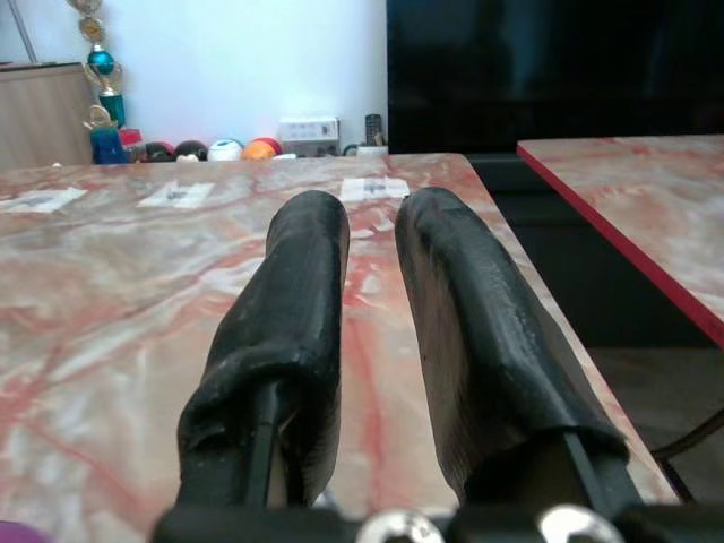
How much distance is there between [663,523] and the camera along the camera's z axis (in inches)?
2.61

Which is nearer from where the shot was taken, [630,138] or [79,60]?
[630,138]

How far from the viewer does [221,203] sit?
62.3 cm

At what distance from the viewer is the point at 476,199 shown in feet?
1.961

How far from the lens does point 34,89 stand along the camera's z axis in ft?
3.418

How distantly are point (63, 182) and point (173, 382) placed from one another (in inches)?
24.73

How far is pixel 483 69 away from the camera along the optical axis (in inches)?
40.66

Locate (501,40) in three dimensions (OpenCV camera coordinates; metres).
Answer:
(0.315, -0.497, 0.998)

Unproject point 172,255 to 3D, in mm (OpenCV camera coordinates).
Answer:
(-194, -12, 477)

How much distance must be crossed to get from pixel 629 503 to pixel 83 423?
294 mm

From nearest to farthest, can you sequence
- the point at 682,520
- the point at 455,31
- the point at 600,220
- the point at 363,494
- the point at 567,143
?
1. the point at 682,520
2. the point at 363,494
3. the point at 600,220
4. the point at 567,143
5. the point at 455,31

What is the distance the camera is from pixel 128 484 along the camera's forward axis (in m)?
0.234

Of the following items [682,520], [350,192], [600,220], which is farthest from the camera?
[350,192]

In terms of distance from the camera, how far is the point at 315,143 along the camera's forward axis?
124.3cm

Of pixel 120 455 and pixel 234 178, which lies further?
pixel 234 178

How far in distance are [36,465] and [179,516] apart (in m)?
0.243

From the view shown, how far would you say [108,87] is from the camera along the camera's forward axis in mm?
1202

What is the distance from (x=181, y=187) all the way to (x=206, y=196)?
0.241ft

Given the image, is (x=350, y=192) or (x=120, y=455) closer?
(x=120, y=455)

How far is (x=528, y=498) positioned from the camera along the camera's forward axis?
7.3cm

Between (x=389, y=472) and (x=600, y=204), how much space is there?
434 mm

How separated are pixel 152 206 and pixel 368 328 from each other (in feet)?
1.373

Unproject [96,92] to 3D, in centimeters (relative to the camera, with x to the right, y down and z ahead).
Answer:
(-69.5, -46.4, 121.4)
